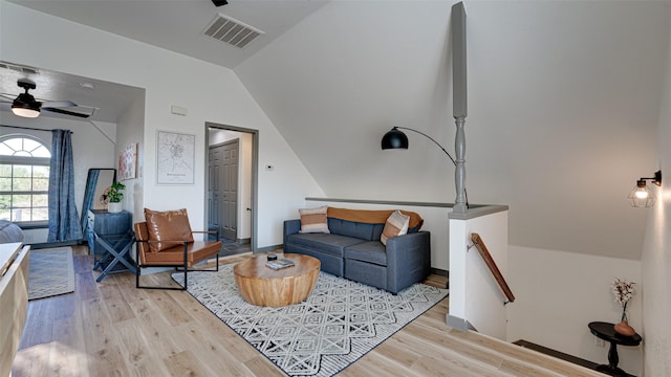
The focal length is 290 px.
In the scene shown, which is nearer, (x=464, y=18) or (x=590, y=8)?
(x=590, y=8)

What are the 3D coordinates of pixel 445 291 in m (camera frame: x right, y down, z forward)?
(1.27, 1.20, 3.37)

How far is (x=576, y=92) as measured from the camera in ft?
8.11

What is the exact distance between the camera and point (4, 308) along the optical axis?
1256 millimetres

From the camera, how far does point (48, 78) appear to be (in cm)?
357

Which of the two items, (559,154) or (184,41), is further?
(184,41)

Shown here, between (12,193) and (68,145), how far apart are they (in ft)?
4.19

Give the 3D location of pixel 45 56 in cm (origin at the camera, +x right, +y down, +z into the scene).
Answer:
(-325, -149, 326)

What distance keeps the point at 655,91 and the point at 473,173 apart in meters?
1.69

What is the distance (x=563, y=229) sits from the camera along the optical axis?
340 cm

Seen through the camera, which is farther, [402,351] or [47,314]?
[47,314]

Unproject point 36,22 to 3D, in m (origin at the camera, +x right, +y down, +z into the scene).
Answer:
(-3.29, -1.83, 3.20)

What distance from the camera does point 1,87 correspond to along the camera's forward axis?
400 cm

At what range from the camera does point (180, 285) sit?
3.54 metres

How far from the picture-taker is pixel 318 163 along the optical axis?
17.9 feet

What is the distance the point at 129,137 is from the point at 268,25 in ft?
10.2

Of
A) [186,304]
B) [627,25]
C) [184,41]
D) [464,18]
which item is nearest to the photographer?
[627,25]

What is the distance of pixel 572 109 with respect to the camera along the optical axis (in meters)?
2.57

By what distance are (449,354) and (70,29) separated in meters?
5.15

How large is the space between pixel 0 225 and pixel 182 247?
2656 millimetres

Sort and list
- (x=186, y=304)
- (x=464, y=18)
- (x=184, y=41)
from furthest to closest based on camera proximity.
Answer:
(x=184, y=41), (x=186, y=304), (x=464, y=18)

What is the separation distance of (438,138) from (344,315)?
231 cm

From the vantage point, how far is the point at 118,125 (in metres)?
5.77
